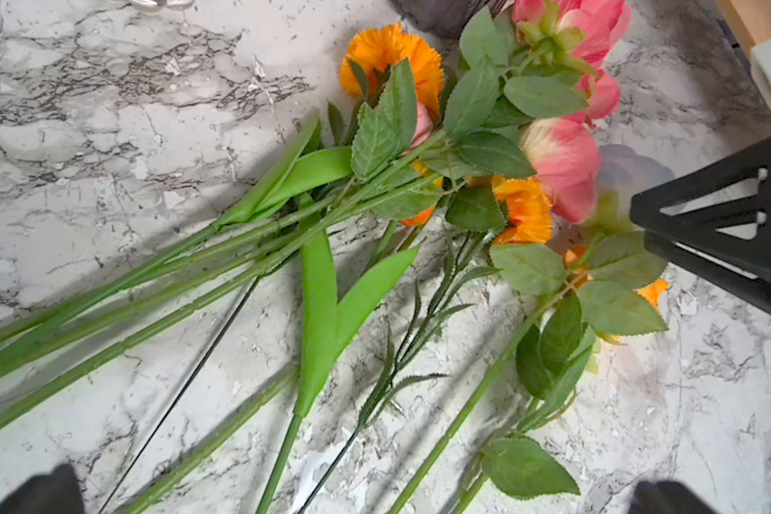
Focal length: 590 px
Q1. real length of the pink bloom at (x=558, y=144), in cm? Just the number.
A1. 6.2

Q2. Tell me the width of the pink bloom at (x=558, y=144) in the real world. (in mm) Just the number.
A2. 43

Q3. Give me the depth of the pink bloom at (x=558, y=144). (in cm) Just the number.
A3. 36.7

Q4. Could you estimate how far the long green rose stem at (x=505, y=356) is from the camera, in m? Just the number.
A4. 0.369

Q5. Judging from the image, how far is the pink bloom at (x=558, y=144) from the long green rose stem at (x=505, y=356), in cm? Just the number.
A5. 12.8

